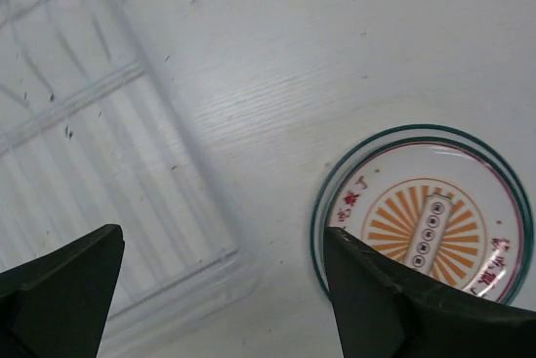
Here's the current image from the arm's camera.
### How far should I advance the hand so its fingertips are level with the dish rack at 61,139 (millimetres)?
190 mm

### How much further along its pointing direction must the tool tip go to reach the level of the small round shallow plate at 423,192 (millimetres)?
141 mm

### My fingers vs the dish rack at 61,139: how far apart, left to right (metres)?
left 0.164 m

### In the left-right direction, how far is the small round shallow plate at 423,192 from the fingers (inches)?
right 7.0 in

